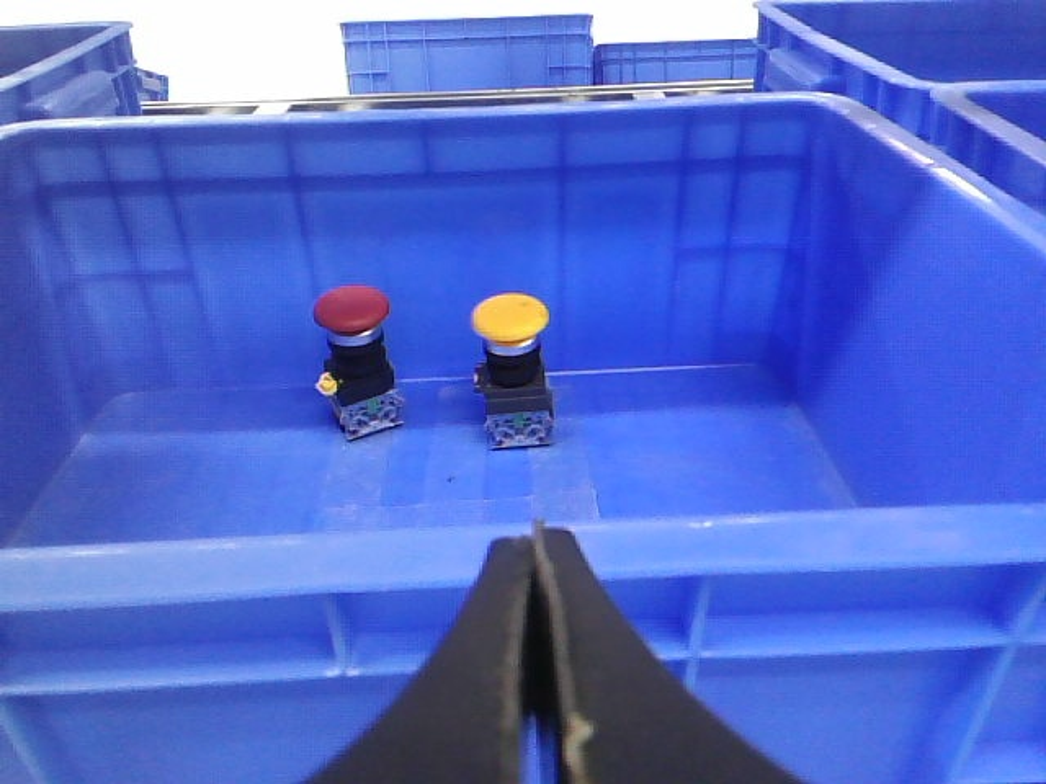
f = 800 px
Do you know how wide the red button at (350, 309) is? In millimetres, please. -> 38 mm
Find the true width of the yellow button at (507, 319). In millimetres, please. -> 37 mm
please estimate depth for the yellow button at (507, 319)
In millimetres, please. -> 390 mm
